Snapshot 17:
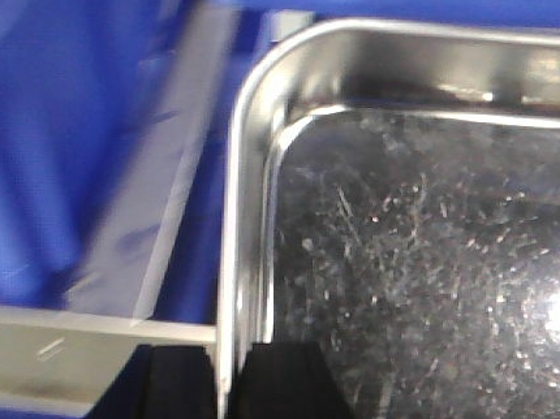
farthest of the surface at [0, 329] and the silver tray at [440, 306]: the surface at [0, 329]
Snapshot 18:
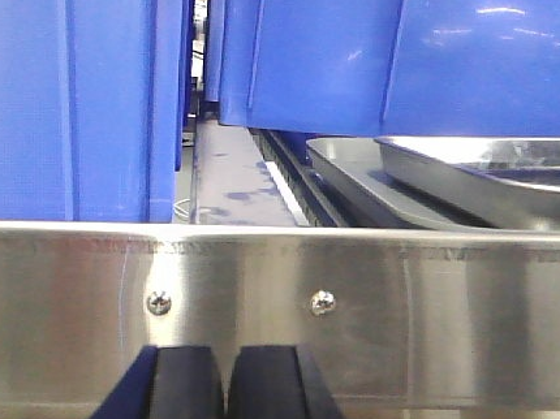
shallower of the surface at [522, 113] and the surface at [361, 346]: the surface at [361, 346]
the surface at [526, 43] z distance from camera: 50.1cm
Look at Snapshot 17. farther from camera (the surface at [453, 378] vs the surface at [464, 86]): the surface at [464, 86]
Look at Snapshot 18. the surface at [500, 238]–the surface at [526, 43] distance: 31.4cm
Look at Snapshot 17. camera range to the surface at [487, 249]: 21.8cm
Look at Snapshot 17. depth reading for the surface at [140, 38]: 38.8cm
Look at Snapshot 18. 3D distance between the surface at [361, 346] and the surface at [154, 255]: 8.1cm
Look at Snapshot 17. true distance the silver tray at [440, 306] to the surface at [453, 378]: 2.2cm
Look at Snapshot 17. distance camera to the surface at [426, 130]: 23.8cm
